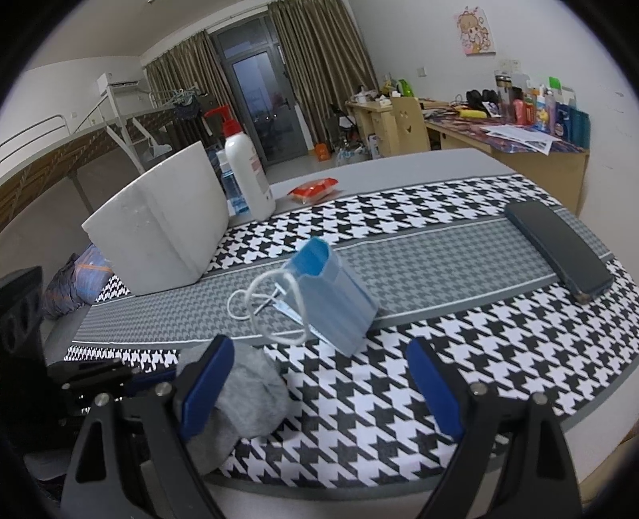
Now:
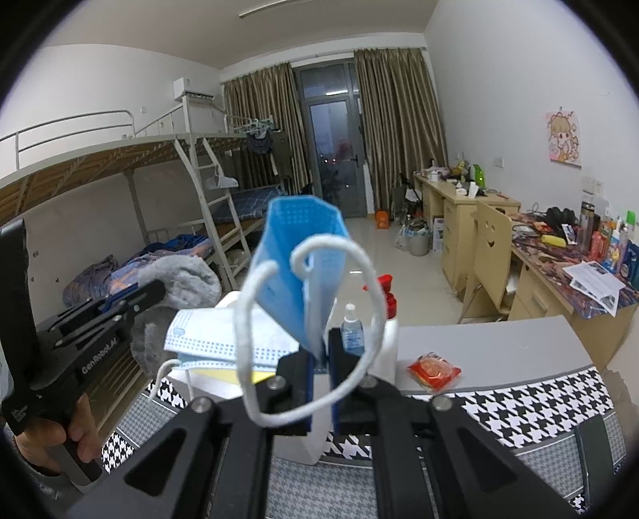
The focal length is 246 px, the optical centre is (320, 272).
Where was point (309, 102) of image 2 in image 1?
[231, 61]
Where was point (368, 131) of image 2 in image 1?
[293, 74]
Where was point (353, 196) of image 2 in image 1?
[292, 140]
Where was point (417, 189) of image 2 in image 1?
[350, 115]
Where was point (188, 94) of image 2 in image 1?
[112, 85]
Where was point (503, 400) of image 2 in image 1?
[393, 196]
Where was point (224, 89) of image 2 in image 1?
[146, 72]
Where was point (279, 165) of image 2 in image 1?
[212, 126]
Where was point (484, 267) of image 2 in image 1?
hidden
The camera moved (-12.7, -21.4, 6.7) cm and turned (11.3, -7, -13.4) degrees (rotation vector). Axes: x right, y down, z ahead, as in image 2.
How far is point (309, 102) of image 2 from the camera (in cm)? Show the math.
In image 1: (231, 61)
Lens distortion: too large to triangulate
Depth by eye ≈ 317.0 cm
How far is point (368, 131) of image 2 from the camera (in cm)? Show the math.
In image 1: (293, 74)
Lens distortion: too large to triangulate
Depth by eye ≈ 307.8 cm
